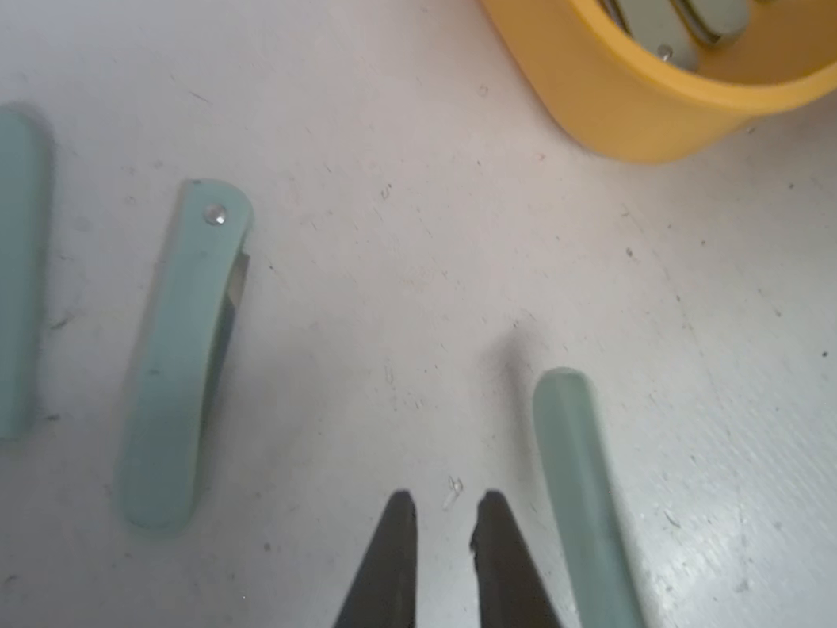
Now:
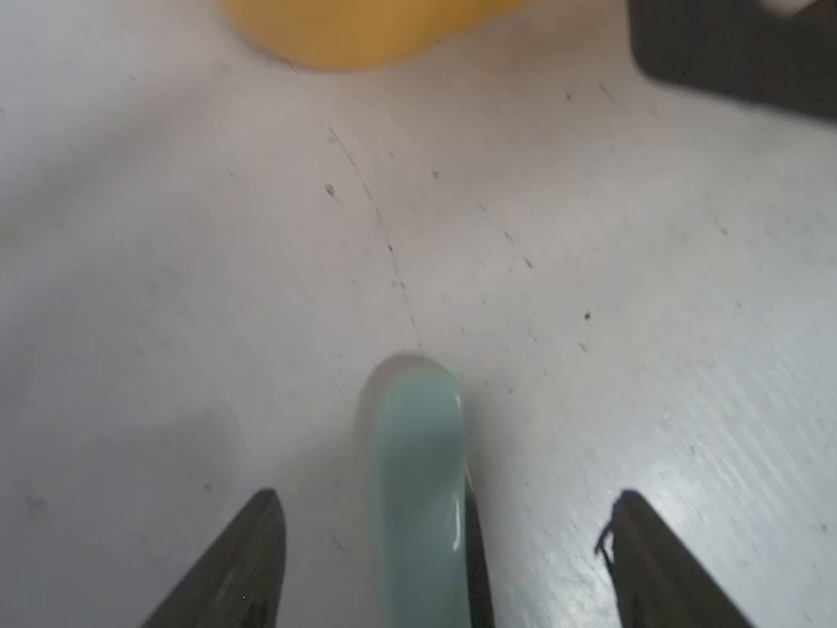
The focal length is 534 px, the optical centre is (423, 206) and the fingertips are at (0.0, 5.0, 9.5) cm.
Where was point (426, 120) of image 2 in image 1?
[691, 201]
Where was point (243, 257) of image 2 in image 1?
[574, 301]
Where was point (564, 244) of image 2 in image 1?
[802, 299]
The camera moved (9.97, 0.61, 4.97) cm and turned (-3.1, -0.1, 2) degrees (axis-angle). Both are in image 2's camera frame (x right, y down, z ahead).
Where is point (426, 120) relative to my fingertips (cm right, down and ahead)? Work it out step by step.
Same point in image 1: (691, 201)
Lens distortion: small
Corrected for the turn = (691, 201) rotated by (3.1, 0.1, -2) degrees = (692, 163)
Disparity in x = 692 - 426 = 266 px
Pixels from centre = 692 - 423 = 269 px
Depth = (focal length * move right - pixels from centre * move ahead) / disparity = (534 * 9.97 - 269 * 4.97) / 266 = (5323.98 - 1336.93) / 266 = 3987.05 / 266 = 15.0 cm
Right of the camera = (x - centre x) * depth / focal length = (426 - 423) * 15.0 / 534 = 0.1 cm
Down from the camera = (y - centre y) * depth / focal length = (120 - 206) * 15.0 / 534 = -2.4 cm
From the fingertips = (right, down, depth) - fingertips = (0.1, -2.4, 15.0) - (0.0, 5.0, 9.5) = (0.1, -7.4, 5.5) cm
Between the fingers? no
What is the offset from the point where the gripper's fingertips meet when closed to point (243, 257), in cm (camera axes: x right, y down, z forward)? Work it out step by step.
Same point in image 1: (574, 301)
Lens distortion: small
Corrected for the turn = (574, 301) rotated by (3.1, 0.1, -2) degrees = (577, 266)
Disparity in x = 577 - 243 = 334 px
Pixels from centre = 577 - 423 = 154 px
Depth = (focal length * move right - pixels from centre * move ahead) / disparity = (534 * 9.97 - 154 * 4.97) / 334 = (5323.98 - 765.38) / 334 = 4558.6 / 334 = 13.6 cm
Right of the camera = (x - centre x) * depth / focal length = (243 - 423) * 13.6 / 534 = -4.6 cm
Down from the camera = (y - centre y) * depth / focal length = (257 - 206) * 13.6 / 534 = 1.3 cm
From the fingertips = (right, down, depth) - fingertips = (-4.6, 1.3, 13.6) - (0.0, 5.0, 9.5) = (-4.6, -3.7, 4.1) cm
Between the fingers? no
